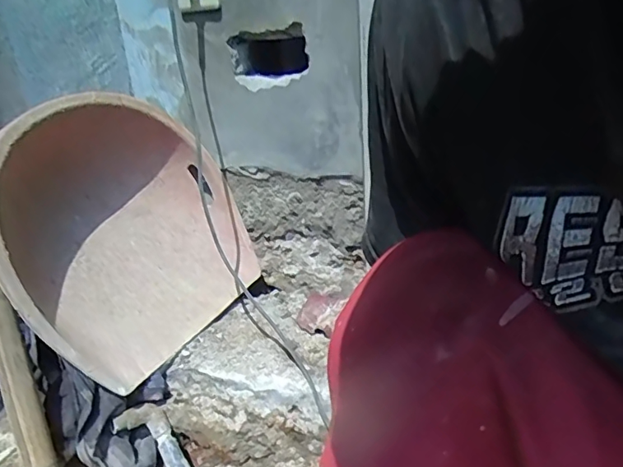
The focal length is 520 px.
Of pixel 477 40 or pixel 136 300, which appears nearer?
pixel 477 40

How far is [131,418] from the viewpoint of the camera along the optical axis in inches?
30.36

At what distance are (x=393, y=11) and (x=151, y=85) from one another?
0.72 m

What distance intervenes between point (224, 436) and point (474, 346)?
2.032 ft

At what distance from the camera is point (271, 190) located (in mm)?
961

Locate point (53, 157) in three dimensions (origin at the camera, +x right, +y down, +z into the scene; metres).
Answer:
(-0.401, -0.117, 0.794)

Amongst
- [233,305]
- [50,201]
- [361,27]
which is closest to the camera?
[361,27]

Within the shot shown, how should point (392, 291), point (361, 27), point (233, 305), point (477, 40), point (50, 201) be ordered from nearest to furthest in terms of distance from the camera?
point (477, 40)
point (392, 291)
point (361, 27)
point (50, 201)
point (233, 305)

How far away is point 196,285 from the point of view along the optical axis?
94.7cm

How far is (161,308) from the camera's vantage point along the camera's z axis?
0.89 m

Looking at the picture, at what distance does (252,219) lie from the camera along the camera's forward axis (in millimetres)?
1002

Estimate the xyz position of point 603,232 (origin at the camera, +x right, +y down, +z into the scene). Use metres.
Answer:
(0.126, 0.000, 0.236)

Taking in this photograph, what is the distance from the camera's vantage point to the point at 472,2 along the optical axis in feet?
0.79

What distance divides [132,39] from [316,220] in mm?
432

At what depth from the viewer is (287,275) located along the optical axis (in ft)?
3.34

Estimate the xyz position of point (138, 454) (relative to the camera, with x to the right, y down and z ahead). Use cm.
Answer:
(-27.5, 35.2, 79.0)

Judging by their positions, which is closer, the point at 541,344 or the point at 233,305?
the point at 541,344

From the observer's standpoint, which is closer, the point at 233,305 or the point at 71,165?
the point at 71,165

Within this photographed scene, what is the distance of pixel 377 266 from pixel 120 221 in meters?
0.75

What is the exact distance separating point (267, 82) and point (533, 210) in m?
0.68

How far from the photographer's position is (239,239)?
984 mm

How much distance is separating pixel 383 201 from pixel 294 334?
0.57 metres

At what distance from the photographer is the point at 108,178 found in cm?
96.7
